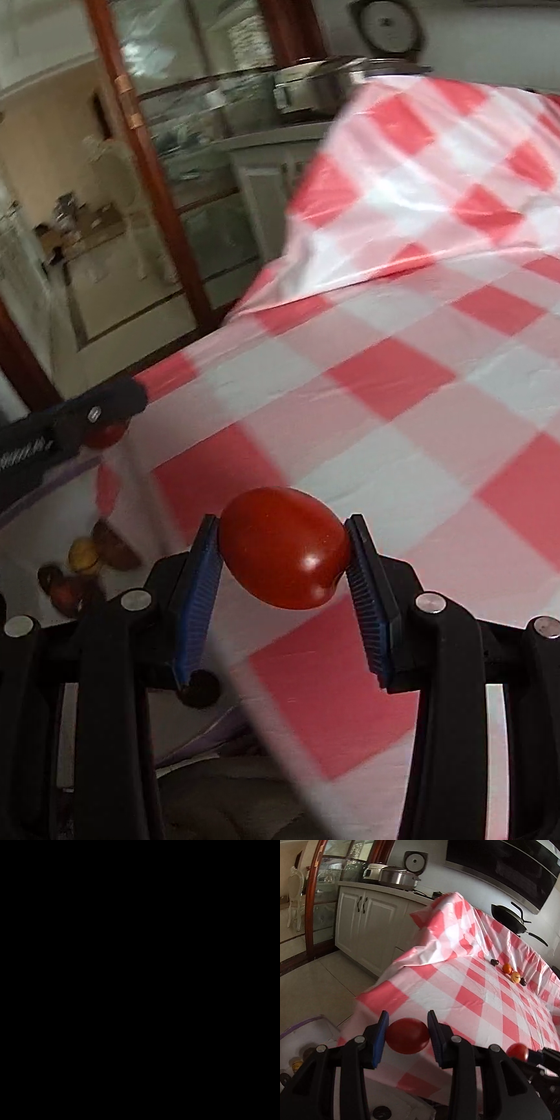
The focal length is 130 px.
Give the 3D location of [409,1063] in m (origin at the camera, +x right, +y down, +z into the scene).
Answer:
(-0.010, 0.090, 0.123)

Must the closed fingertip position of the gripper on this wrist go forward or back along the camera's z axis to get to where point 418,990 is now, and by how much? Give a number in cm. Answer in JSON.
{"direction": "forward", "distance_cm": 7.2}

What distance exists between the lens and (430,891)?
104.8 centimetres

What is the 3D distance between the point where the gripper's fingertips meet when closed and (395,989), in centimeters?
6.3

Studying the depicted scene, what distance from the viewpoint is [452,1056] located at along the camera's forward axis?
0.07 meters

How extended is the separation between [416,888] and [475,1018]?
129.5 centimetres

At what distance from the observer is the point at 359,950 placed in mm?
1057

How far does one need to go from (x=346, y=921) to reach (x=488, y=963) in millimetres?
1154

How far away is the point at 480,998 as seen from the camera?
251 mm

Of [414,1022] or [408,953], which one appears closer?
[414,1022]

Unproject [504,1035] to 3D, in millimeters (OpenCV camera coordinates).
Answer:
(156, 99, 189)

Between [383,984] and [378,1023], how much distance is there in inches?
3.66

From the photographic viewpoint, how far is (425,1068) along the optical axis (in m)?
0.12

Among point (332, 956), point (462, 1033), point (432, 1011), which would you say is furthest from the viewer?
point (332, 956)

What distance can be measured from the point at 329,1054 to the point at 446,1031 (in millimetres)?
82

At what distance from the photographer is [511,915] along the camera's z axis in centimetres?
59.3

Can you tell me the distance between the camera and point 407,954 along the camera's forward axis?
0.815ft

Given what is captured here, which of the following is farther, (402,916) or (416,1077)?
(402,916)

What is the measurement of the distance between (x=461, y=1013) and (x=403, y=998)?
94 millimetres

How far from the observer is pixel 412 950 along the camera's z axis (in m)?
0.25

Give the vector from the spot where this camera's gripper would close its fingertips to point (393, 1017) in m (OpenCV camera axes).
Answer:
(-0.020, 0.007, 0.018)

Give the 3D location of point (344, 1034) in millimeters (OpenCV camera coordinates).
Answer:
(-87, 63, 126)

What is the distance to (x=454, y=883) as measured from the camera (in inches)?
37.14

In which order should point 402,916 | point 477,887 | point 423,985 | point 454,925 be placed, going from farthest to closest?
1. point 477,887
2. point 402,916
3. point 454,925
4. point 423,985

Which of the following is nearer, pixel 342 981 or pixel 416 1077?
pixel 416 1077

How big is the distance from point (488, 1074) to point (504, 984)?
401 mm

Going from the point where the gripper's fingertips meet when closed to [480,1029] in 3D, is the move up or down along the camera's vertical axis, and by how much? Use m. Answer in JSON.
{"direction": "down", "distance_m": 0.039}
